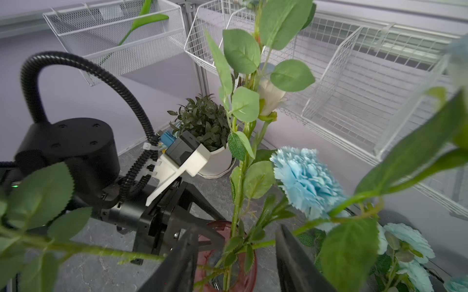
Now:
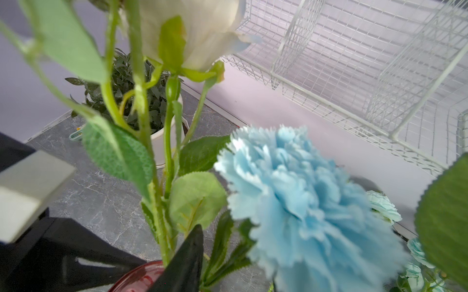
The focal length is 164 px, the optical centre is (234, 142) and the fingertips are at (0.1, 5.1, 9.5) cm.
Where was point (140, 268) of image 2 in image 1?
[222, 222]
